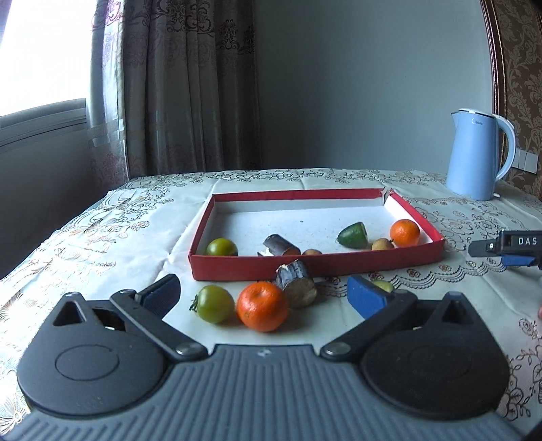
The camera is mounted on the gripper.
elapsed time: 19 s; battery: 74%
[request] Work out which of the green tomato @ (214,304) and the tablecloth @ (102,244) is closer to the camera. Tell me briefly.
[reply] Going with the green tomato.
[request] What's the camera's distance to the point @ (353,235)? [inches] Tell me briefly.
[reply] Close to 12.1 in.
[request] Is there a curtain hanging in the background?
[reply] Yes, a dark curtain hangs behind the table.
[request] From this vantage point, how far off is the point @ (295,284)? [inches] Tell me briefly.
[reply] It's about 8.8 in away.
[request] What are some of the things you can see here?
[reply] Tray, round fruit-like items, jug, patterned cloth, curtains
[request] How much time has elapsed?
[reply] The elapsed time is 19 s.
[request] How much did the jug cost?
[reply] Can't tell from the photo
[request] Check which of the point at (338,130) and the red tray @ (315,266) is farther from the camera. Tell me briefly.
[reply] I think the point at (338,130).
